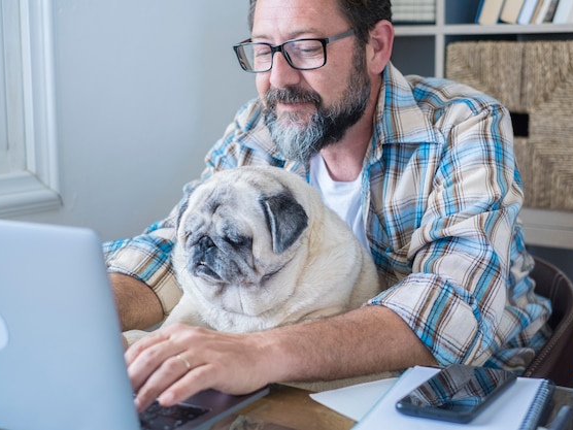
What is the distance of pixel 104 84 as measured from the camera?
1973mm

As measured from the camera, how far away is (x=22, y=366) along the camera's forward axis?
801 millimetres

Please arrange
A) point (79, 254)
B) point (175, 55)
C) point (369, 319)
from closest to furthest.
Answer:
point (79, 254)
point (369, 319)
point (175, 55)

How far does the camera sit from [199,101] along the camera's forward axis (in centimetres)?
229

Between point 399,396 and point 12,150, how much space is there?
4.15 feet

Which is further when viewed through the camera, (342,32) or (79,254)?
(342,32)

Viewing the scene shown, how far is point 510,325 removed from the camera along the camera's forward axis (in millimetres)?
1482

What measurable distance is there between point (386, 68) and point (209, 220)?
589 millimetres

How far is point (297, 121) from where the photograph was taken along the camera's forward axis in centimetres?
148

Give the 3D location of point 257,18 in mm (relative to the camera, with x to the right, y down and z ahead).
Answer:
(-55, -368, 1508)

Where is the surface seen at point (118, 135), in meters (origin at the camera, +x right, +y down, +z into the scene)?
(-0.42, -0.20, 2.03)

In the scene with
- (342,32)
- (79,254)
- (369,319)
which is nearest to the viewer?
(79,254)

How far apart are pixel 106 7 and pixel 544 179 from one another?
4.09 ft

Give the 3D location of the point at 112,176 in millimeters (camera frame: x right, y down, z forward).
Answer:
(-439, -96, 2041)

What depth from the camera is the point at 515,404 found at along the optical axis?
0.86 m

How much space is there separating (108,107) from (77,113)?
0.35ft

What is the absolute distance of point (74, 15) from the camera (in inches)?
73.3

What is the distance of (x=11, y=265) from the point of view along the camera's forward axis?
0.76 meters

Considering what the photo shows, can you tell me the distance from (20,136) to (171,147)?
0.48m

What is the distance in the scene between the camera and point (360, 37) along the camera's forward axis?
152 cm

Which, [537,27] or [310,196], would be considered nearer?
[310,196]

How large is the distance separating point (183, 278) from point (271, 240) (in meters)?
0.20

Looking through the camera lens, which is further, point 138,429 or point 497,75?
point 497,75
